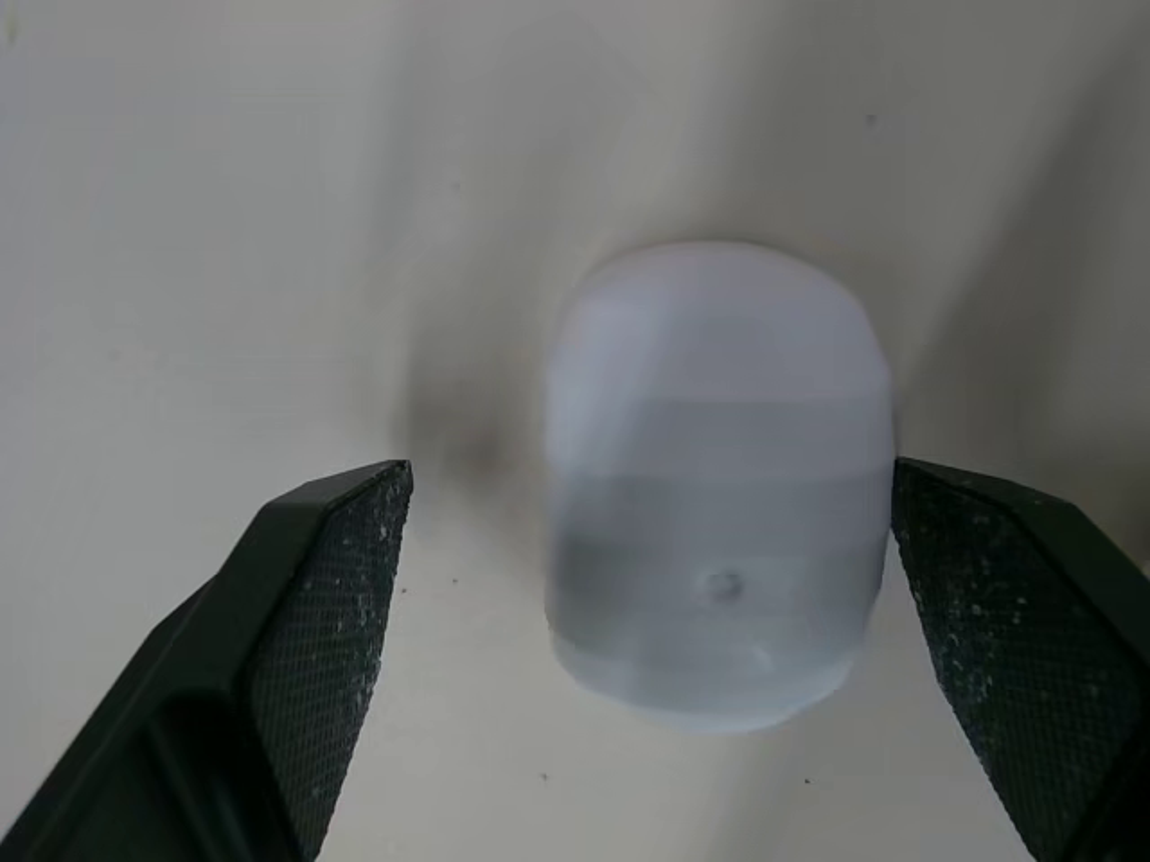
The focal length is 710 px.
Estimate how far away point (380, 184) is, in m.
0.096
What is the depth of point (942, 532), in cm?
8.1
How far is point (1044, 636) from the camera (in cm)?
6.7
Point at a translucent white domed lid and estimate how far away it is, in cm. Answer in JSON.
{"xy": [719, 448], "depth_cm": 8.0}
